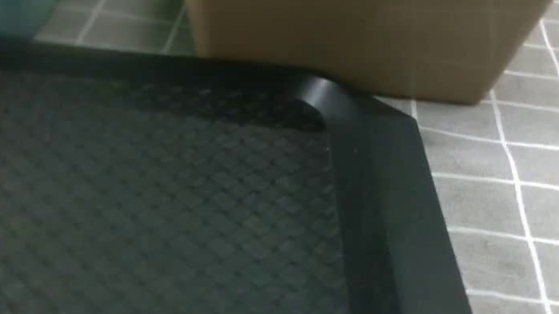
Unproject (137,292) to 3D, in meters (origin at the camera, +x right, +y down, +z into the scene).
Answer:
(-0.054, 0.051, 0.276)

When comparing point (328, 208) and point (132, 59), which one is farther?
point (132, 59)

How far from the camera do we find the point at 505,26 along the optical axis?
364mm

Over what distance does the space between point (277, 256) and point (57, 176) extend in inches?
4.13

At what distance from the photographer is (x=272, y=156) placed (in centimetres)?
35.0

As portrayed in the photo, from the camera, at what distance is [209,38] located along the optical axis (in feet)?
1.295

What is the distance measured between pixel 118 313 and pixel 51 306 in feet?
0.079

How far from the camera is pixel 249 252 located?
0.972 feet

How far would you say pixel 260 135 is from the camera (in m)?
0.362

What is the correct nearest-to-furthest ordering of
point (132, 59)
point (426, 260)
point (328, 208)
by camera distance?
point (426, 260)
point (328, 208)
point (132, 59)

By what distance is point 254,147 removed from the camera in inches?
13.95

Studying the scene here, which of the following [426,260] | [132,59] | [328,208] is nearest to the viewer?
[426,260]

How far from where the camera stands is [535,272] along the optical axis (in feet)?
1.020

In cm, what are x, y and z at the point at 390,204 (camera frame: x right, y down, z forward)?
(4.6, 2.0, 29.5)

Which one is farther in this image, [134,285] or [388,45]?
[388,45]

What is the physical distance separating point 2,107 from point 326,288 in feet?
0.606

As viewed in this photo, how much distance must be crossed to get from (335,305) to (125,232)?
0.091m

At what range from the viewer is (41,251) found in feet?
0.948

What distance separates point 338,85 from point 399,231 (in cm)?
11.8

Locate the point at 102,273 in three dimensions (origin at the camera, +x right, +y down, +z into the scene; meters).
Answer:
(-0.068, 0.045, 0.282)

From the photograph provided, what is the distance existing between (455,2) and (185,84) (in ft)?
0.471

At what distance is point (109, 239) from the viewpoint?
297 millimetres

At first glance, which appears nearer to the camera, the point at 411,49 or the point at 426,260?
the point at 426,260
